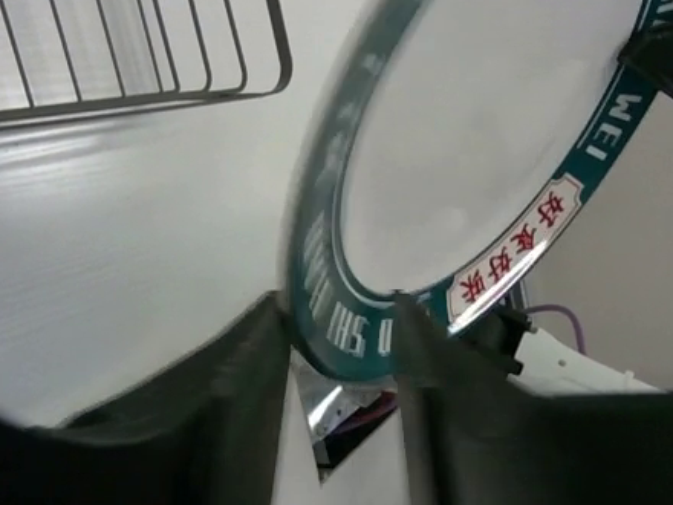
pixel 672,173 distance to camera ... 31.8 inches
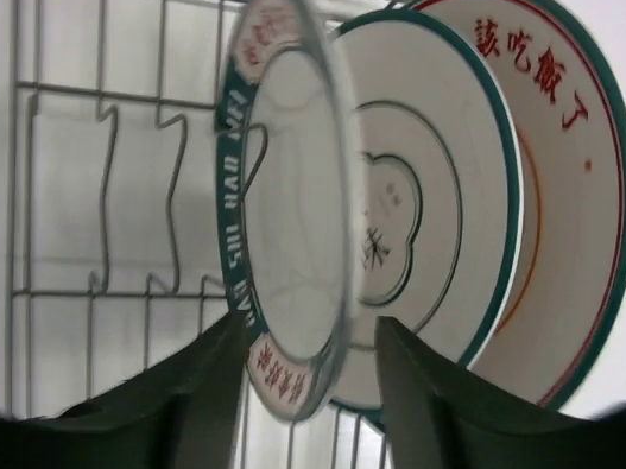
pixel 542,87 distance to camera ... 6.0 inches
